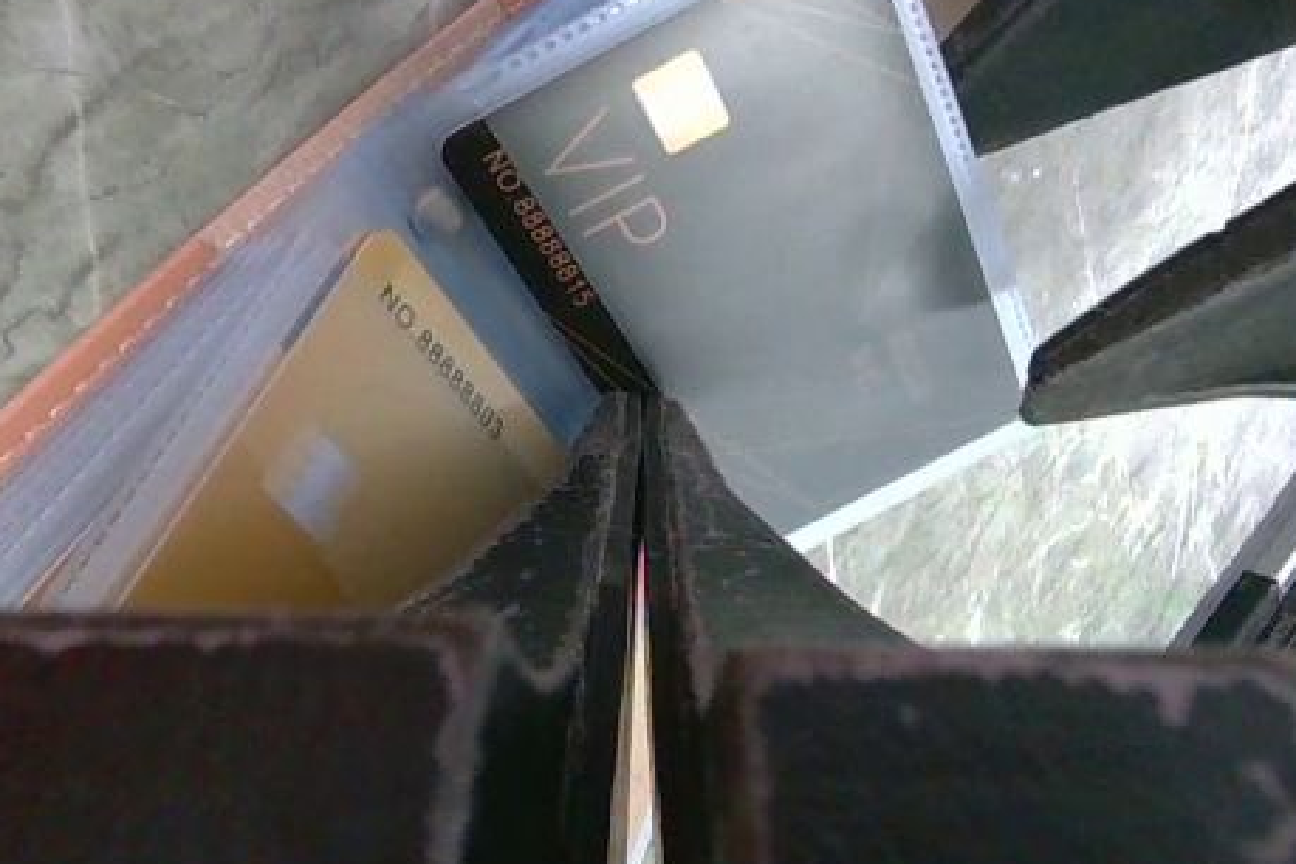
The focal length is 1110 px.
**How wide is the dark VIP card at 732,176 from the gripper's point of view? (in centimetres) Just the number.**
5.3

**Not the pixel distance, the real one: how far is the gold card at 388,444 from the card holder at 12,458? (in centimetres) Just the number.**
3.6

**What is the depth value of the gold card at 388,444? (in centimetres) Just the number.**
12.1

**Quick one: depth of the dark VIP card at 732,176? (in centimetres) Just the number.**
13.5

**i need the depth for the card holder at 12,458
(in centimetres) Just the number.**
10.7

